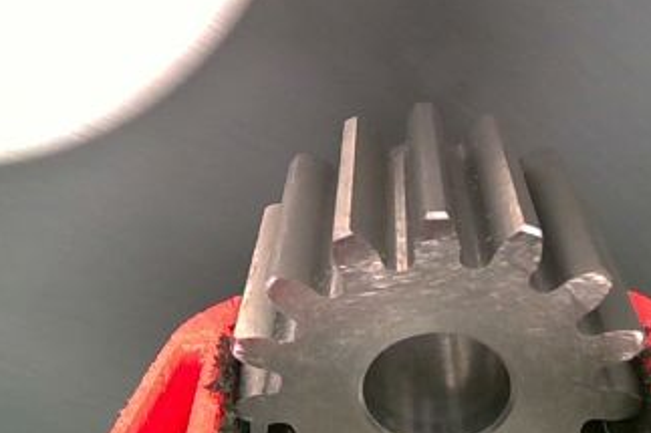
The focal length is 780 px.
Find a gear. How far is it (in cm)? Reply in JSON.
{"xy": [369, 274], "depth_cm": 7.4}
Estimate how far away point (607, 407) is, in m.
0.08
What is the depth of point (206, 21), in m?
0.13
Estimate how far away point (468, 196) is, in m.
0.08
